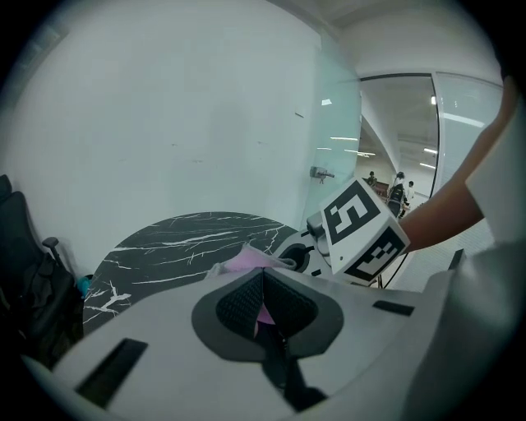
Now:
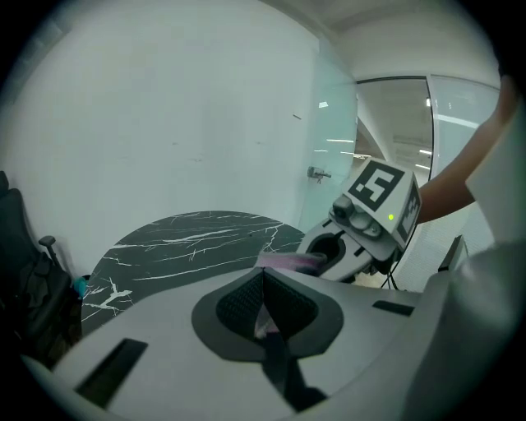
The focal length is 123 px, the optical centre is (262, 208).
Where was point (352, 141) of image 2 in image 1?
[356, 139]
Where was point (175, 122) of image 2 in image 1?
[174, 122]
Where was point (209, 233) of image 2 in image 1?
[209, 235]
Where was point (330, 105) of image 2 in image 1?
[334, 103]
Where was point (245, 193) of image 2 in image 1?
[246, 194]
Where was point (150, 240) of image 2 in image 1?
[150, 243]
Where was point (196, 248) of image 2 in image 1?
[195, 251]
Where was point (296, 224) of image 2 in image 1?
[297, 225]
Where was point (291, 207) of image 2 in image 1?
[293, 207]
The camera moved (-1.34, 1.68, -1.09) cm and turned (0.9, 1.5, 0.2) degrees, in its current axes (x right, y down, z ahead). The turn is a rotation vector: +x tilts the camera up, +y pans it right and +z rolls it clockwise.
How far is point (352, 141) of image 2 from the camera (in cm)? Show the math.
Same point in image 1: (356, 139)
Lens distortion: too large to triangulate
Estimated depth ≈ 118.4 cm
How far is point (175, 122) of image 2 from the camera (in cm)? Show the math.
Same point in image 1: (174, 122)
Lens distortion: too large to triangulate
Estimated depth ≈ 47.2 cm
